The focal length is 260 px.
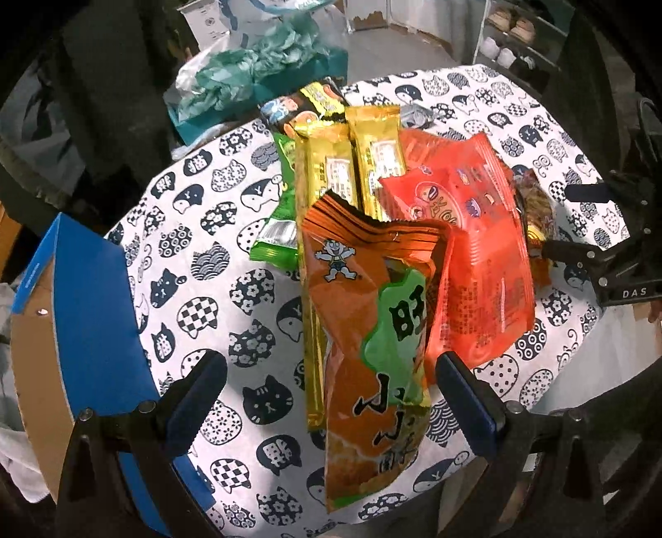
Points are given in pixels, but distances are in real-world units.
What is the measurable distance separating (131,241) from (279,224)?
21.7 centimetres

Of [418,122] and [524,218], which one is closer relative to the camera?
[524,218]

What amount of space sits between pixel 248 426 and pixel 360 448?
0.395 feet

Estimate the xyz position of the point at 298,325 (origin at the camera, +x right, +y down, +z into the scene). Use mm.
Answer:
(-25, 38, 202)

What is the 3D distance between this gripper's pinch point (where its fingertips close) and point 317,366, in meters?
0.025

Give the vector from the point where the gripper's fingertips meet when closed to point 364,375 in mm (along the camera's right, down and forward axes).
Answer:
(13, 1, -43)

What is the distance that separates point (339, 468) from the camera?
9.0cm

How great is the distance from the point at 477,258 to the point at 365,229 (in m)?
0.066

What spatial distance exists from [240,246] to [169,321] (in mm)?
98

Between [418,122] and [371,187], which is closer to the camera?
[371,187]

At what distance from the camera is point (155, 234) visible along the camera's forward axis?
222 mm

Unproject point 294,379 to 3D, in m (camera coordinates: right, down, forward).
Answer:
(-0.028, 0.079, 0.187)

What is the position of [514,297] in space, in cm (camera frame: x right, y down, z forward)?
(11.8, 1.2, 13.0)

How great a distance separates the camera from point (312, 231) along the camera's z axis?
89mm

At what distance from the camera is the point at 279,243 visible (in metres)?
0.174

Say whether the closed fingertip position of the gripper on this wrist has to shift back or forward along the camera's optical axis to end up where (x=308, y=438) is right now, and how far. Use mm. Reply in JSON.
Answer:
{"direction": "forward", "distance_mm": 37}

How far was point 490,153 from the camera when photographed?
133mm

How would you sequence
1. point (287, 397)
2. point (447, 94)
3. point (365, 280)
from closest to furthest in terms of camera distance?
point (365, 280), point (287, 397), point (447, 94)

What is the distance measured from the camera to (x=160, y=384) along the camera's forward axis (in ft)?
0.621

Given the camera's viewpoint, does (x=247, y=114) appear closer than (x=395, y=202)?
No

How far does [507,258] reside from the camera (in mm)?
122

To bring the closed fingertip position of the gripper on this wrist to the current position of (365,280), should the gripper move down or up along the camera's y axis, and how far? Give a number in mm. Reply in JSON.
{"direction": "up", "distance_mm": 34}

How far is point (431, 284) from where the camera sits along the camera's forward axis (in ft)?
0.421

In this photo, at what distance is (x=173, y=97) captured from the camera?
336 millimetres

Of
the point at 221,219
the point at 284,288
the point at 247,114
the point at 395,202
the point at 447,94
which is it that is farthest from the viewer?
the point at 247,114

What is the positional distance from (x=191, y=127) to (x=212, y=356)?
0.396 metres

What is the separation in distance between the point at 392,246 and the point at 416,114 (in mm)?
225
